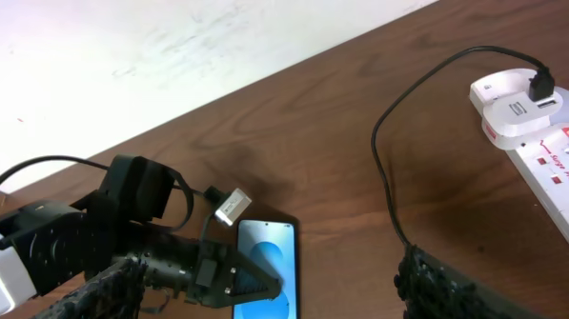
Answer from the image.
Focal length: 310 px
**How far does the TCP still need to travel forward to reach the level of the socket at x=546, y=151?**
21.1 centimeters.

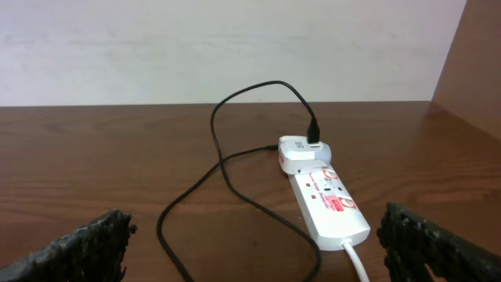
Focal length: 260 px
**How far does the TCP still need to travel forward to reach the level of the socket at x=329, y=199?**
18.2 centimeters.

